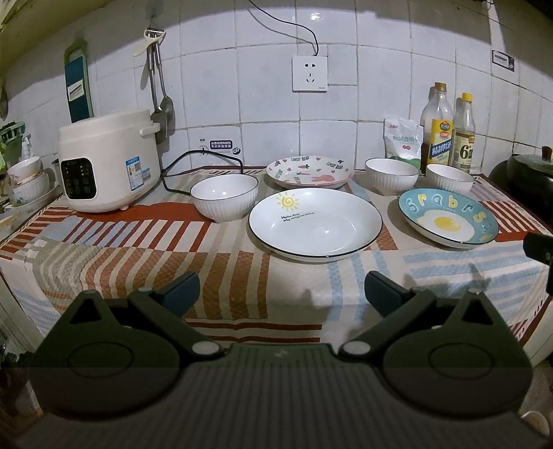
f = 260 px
closer one (the surface at (390, 235), the surface at (185, 197)):
the surface at (390, 235)
est. distance the surface at (321, 153) to the surface at (185, 197):
0.368 metres
the surface at (321, 153) depth (from camera):
0.671 metres
